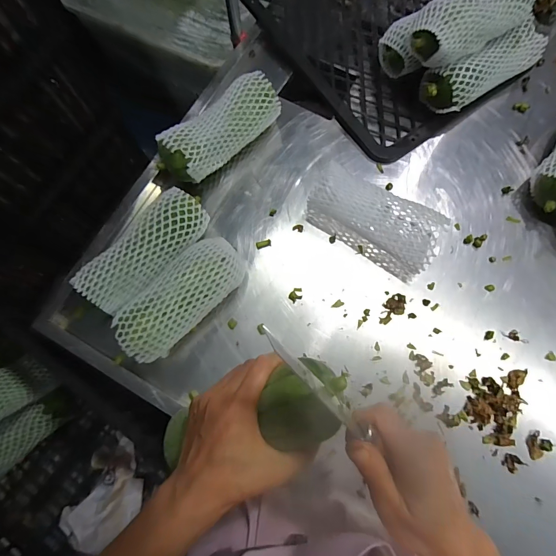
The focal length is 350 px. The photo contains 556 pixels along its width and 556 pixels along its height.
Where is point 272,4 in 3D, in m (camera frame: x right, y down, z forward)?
(-0.009, -0.465, 0.593)

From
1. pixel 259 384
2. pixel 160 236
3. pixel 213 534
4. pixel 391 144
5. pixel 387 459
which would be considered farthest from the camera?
pixel 391 144

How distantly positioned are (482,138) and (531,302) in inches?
10.29

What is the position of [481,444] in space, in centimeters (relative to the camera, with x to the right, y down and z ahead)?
(25.7, 21.0, 44.0)

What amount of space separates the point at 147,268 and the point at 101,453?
1.277 feet

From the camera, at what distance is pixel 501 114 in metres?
0.557

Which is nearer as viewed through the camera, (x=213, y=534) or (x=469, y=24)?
(x=213, y=534)

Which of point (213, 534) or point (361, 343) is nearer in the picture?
point (213, 534)

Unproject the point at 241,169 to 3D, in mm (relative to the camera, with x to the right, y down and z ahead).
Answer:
(-58, -172, 552)

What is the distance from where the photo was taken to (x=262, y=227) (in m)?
0.520

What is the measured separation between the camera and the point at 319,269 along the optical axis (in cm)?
50.4

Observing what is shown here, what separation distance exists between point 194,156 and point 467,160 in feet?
1.347

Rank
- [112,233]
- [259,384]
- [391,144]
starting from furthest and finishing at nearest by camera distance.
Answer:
1. [391,144]
2. [112,233]
3. [259,384]

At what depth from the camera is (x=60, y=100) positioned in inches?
35.79

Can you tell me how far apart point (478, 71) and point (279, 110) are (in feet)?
0.956

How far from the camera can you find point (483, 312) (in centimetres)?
48.5

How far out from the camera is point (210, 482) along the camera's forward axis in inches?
10.07

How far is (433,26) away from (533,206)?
291 millimetres

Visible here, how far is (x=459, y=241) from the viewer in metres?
0.510

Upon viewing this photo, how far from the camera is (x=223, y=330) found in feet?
1.598

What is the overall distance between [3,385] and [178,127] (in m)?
0.489

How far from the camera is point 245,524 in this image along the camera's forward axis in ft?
1.130

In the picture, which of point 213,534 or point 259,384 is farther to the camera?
point 213,534
